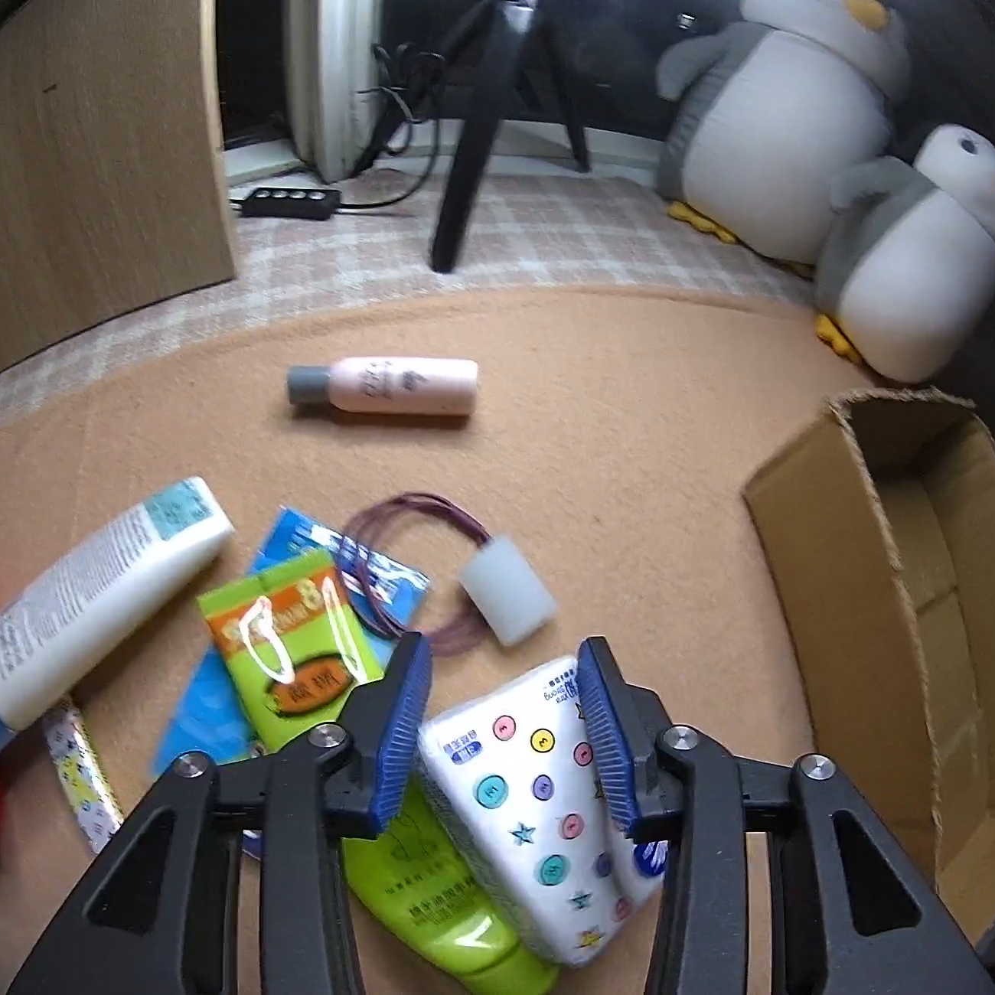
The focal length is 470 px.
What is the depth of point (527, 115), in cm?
27.1
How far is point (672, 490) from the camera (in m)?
0.180
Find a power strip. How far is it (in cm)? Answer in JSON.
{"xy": [288, 203], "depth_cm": 22.2}
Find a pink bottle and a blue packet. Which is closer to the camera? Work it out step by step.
Pink bottle: at (387, 387), depth ~ 16.1 cm
Blue packet: at (211, 728), depth ~ 11.6 cm
Compare the depths: 11.6 < 16.1
Answer: blue packet
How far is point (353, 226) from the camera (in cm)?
22.7
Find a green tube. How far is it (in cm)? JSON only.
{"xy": [432, 883], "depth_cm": 10.0}
